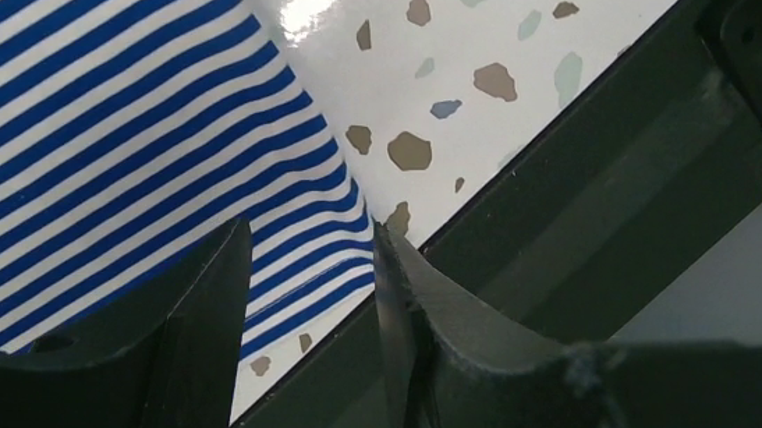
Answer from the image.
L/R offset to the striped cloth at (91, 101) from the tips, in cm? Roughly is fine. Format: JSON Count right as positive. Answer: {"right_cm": -7}
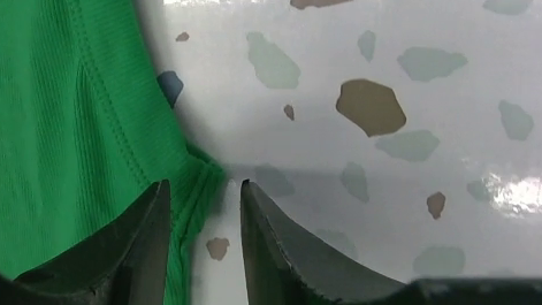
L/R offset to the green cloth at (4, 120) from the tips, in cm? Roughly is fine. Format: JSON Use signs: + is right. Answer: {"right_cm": -9}
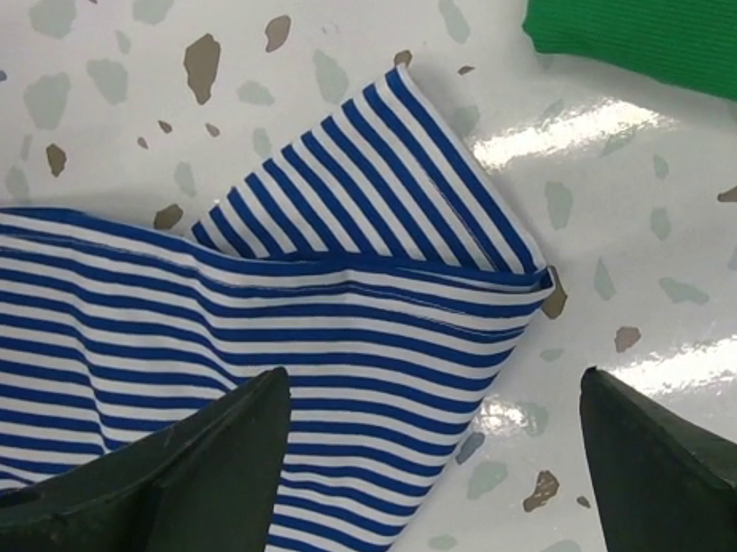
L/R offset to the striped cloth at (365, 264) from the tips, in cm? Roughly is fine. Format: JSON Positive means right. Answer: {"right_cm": -3}
